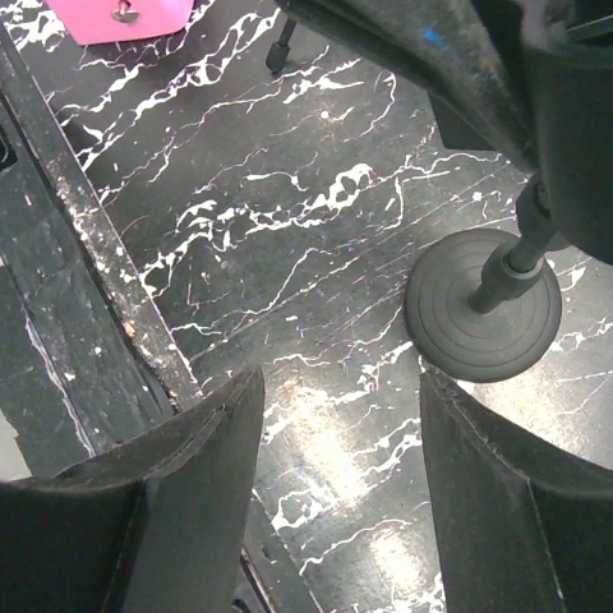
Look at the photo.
### Move the round-based stand at (476, 348), not the camera: which way, horizontally, gets it centred in the image?
left

### Does the pink box at (93, 22) lie to the right of the gripper in the frame?
no

### The pink box at (93, 22) won't move. To reach it, does the round-based stand at (476, 348) go up or down in the image?
up

### gripper goes 8 inches forward, fingertips short of the pink box at (93, 22)?
yes

### Would the gripper's fingertips pass the round-based stand at (476, 348) on a forward move of 13 inches?
yes

